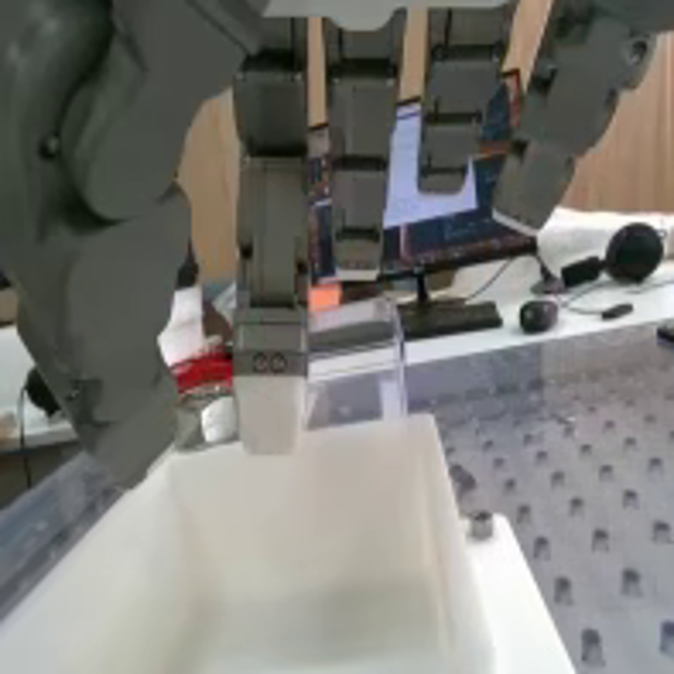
Which object lies further away from the lens, the surface at <415, 121> or the surface at <248, 576>? -> the surface at <415, 121>
Can you tell how far the container at pixel <323, 501> is from the camera? -> 18.2 centimeters
Is it the surface at <634, 518> or the surface at <8, 395> that's closer to the camera? -> the surface at <634, 518>
What's the camera depth reading for the surface at <641, 90>? -> 235.8 centimeters
Tell me the distance between the camera and the surface at <165, 340>. -> 122.7 centimeters
The container at pixel <323, 501> and the surface at <634, 518>: distance? -> 13.8 centimeters
The surface at <261, 494> closer than 40 centimeters to the lens? -> yep
